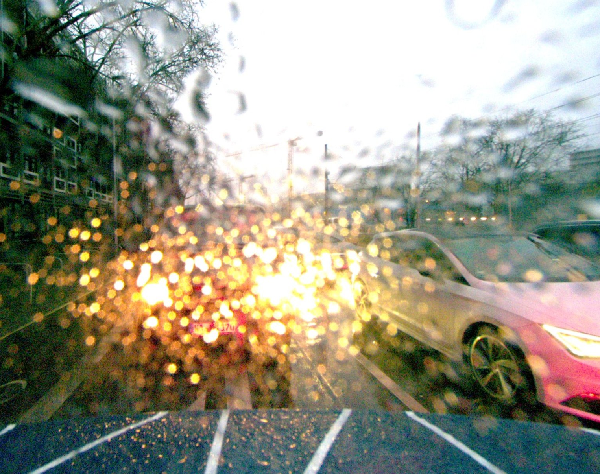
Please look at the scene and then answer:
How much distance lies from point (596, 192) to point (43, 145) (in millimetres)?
56317

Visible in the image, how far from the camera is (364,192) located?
8283 cm

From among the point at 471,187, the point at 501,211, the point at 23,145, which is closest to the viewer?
the point at 23,145

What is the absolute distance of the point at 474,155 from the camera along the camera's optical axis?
62.5 metres

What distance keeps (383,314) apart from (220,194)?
5993 centimetres

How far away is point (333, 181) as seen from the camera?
113ft

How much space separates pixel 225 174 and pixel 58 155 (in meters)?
35.6

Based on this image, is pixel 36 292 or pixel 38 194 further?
pixel 38 194

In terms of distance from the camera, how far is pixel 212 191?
60.7m

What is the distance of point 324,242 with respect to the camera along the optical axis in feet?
40.6

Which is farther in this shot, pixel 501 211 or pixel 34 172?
pixel 501 211

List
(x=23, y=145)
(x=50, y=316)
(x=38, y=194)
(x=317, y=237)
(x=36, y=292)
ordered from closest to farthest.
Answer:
(x=50, y=316), (x=36, y=292), (x=317, y=237), (x=23, y=145), (x=38, y=194)

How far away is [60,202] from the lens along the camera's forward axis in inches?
1114

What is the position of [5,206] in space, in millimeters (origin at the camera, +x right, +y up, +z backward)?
(-19202, 1998, -19934)

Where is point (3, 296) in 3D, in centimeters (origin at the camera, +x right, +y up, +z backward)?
(-734, -148, -759)

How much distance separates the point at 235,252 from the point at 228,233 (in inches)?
20.1

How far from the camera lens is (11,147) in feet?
68.4

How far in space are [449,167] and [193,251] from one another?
6274 cm

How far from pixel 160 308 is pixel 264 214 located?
225ft

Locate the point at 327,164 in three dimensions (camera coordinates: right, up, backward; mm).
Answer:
(2461, 7640, -39064)

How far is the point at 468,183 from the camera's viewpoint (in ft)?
203

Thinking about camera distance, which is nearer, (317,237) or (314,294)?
(314,294)

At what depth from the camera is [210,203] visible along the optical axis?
195ft
